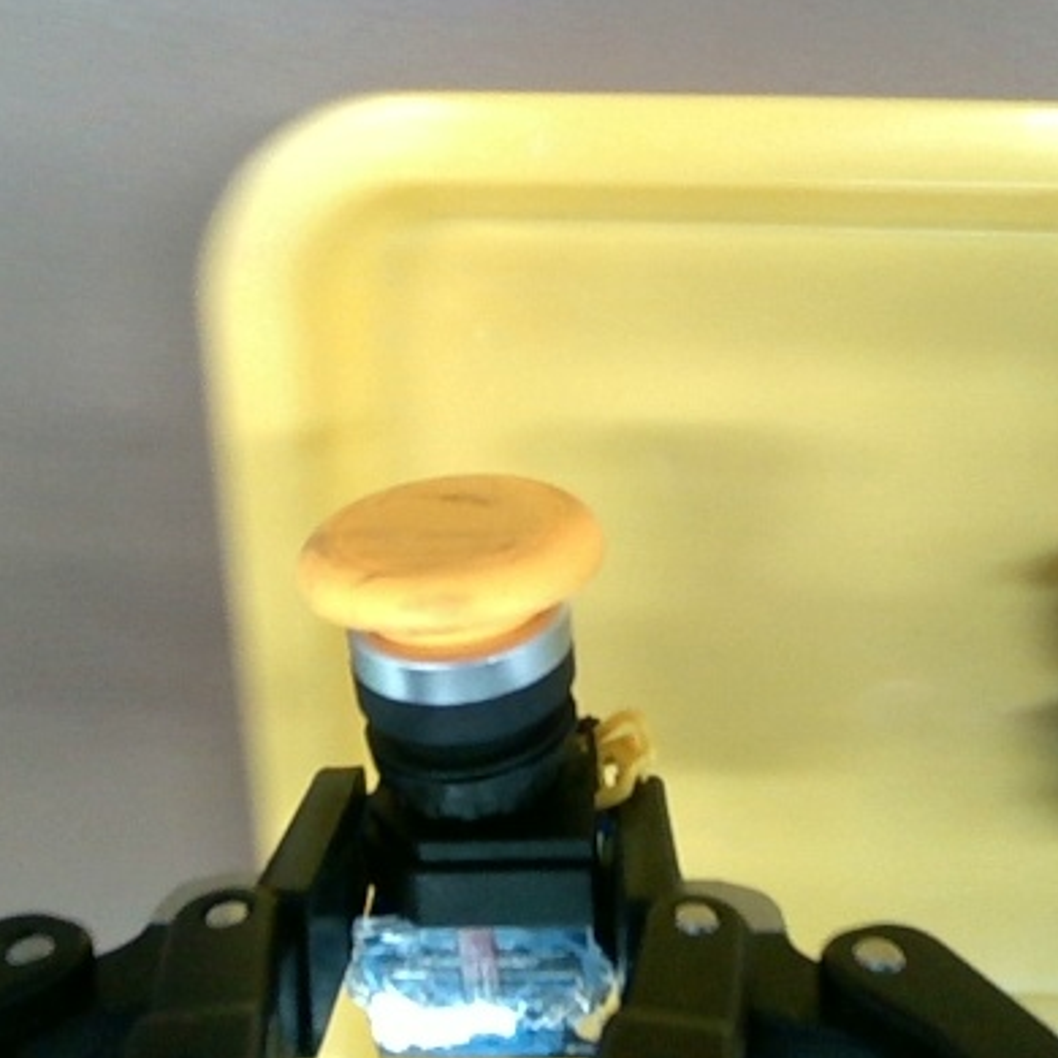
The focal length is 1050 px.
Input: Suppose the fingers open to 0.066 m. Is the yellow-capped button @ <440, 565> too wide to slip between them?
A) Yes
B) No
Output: B
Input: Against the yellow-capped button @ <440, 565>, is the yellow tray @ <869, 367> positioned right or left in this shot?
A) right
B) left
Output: A
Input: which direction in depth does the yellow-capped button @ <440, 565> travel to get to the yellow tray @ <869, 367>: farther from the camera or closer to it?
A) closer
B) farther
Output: B
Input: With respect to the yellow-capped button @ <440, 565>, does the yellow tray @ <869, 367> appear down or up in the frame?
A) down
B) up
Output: B
